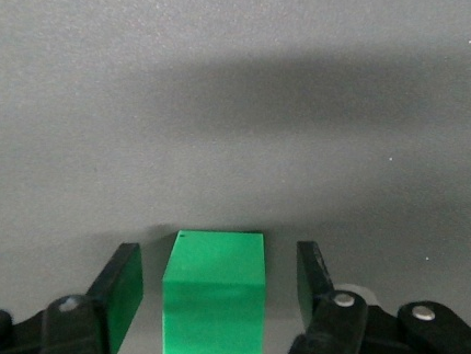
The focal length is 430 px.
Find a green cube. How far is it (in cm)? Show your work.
Position in the image: (215, 274)
Opposite edges: (163, 297), (264, 301)
Apparent size = sqrt((264 - 163)^2 + (301 - 297)^2) = 101 px
Real size: about 3.3 cm
Depth = focal length * real size / apparent size = 430 * 3.3 / 101 = 14.0 cm
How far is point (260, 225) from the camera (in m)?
0.169
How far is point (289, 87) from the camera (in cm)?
15.7
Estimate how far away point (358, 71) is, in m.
0.156
